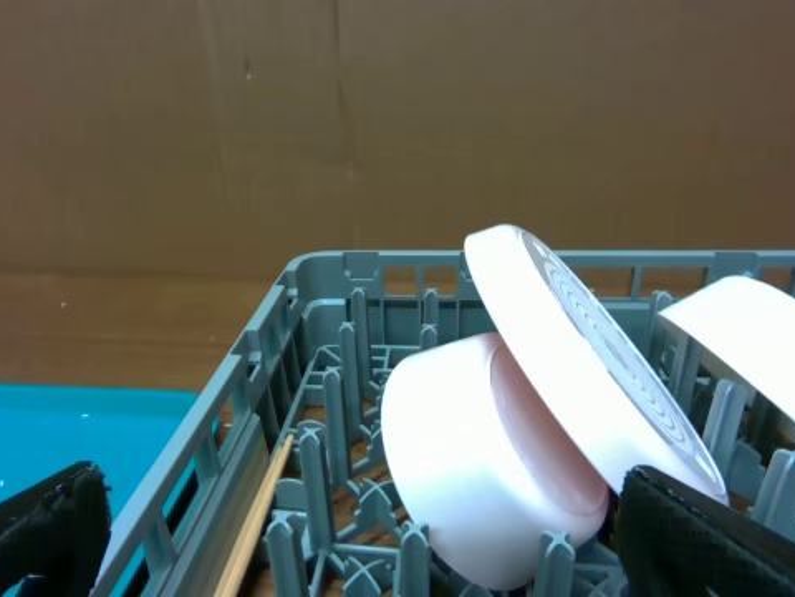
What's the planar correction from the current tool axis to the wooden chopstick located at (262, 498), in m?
0.057m left; 0.161m down
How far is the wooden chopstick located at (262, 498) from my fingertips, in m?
approx. 0.233m
